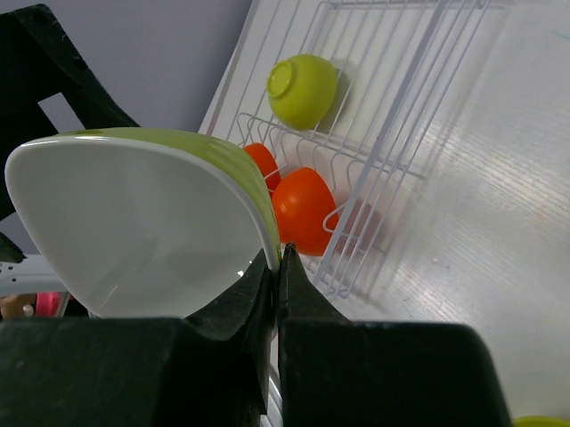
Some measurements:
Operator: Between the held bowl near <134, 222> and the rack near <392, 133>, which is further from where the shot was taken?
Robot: the rack
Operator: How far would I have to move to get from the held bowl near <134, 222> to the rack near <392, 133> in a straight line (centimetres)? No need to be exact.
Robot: 35 centimetres
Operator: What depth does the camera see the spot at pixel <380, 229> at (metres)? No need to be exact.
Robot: 0.43 metres
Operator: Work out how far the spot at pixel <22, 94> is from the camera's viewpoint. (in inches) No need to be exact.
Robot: 9 inches
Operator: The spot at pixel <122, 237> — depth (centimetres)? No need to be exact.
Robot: 17 centimetres
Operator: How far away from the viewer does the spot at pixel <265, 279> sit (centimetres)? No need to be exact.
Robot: 11 centimetres
